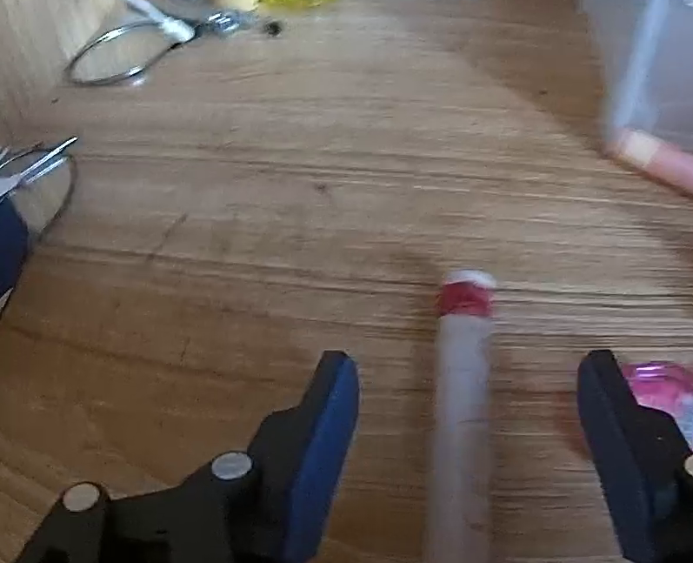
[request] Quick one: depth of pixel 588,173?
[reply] The depth is 18.9 cm.
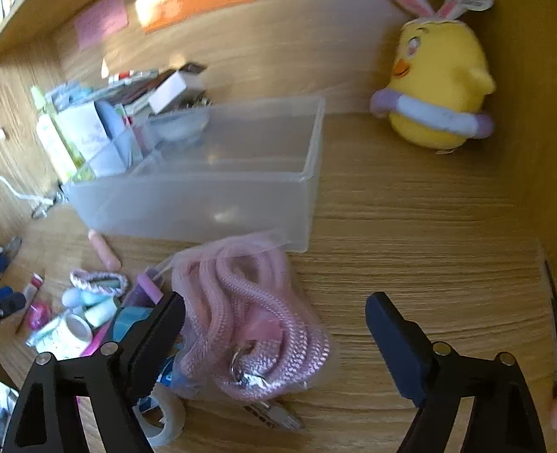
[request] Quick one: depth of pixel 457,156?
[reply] The depth is 26.7 cm.
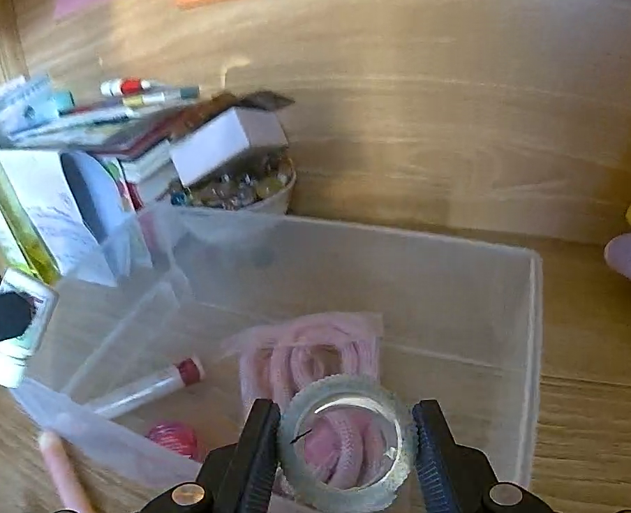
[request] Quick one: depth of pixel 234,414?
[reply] The depth is 22.4 cm.
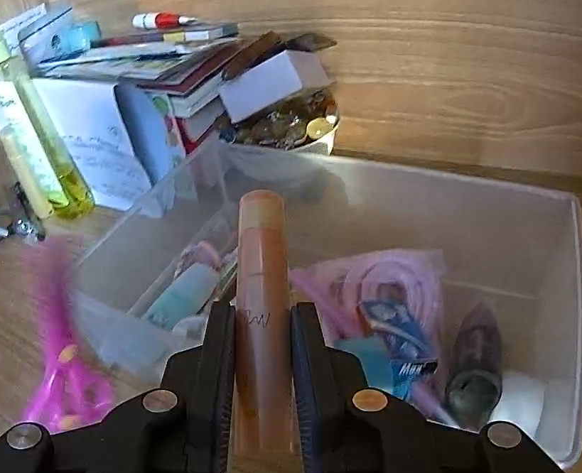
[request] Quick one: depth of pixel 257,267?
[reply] The depth is 12.6 cm.
